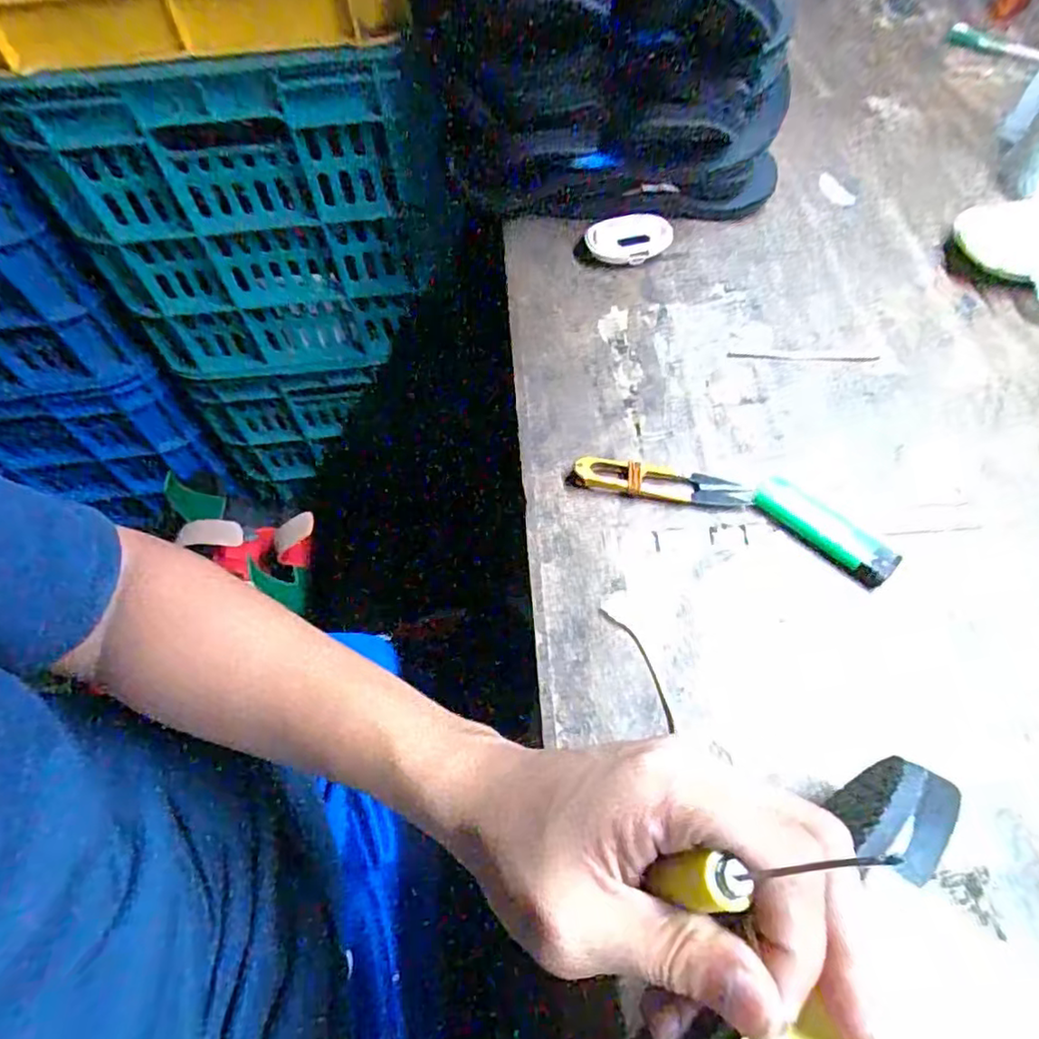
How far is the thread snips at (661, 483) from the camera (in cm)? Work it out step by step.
Opposite edges: (571, 468), (753, 500)
Physical span ≈ 10.8 cm
Span in pixels = √((753 − 571)² + (500 − 468)²) = 185 px
Focal length ≈ 630 px
Depth = focal length × physical span ÷ span in pixels = 630 × 10.8 ÷ 185 = 36.8 cm
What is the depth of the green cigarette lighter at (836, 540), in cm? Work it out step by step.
Opposite edges: (760, 485), (890, 576)
Physical span ≈ 8.9 cm
Span in pixels = √((890 − 760)² + (576 − 485)²) = 159 px
Depth = focal length × physical span ÷ span in pixels = 630 × 8.9 ÷ 159 = 35.3 cm
